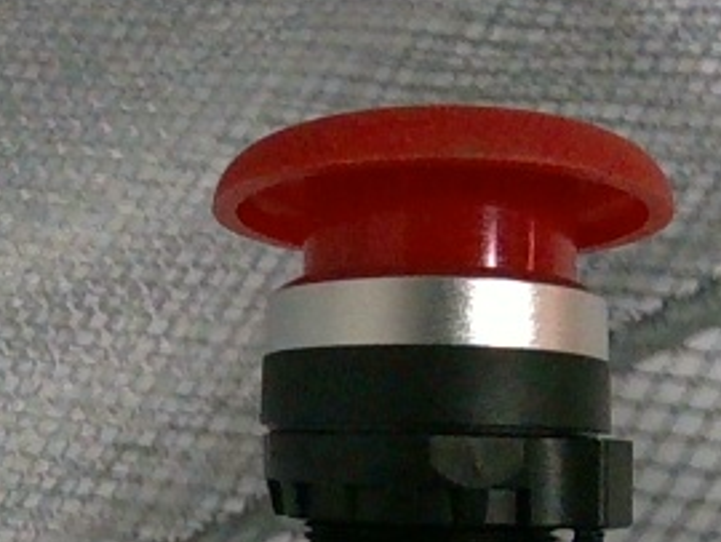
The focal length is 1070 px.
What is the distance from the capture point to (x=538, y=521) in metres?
0.08

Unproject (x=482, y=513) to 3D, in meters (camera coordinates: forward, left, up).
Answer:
(0.076, -0.009, -0.017)

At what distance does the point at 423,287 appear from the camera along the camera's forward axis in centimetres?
7.9

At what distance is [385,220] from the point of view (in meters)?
0.08

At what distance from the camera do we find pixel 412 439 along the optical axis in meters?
0.08

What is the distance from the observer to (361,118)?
0.264ft

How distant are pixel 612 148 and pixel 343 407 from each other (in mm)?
28

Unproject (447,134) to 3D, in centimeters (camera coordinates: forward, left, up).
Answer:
(7.8, -0.6, 0.9)

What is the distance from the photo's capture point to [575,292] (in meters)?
0.08

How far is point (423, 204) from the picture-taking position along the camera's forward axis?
0.08 metres

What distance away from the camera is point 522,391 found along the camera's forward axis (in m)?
0.08

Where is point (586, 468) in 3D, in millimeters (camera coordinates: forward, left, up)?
(80, -17, -15)

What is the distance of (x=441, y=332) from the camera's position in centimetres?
7.8
